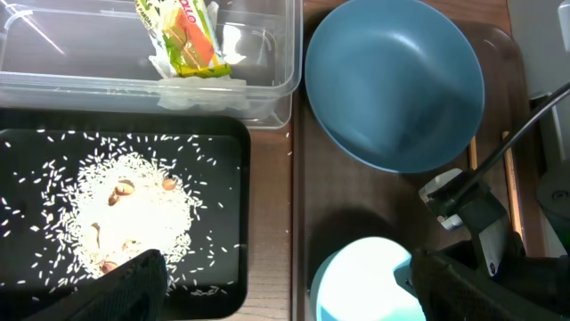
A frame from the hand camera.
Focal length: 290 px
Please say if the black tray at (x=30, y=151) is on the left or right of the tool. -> left
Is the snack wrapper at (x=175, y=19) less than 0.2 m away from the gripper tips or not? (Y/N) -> N
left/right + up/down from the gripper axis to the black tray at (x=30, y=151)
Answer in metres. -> left: 0.262 and down: 0.048
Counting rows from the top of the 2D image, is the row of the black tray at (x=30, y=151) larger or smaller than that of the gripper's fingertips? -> smaller
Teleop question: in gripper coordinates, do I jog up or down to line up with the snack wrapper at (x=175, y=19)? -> up
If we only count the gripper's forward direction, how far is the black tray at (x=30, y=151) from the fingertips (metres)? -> 0.195
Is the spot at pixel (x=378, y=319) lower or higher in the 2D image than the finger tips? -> lower
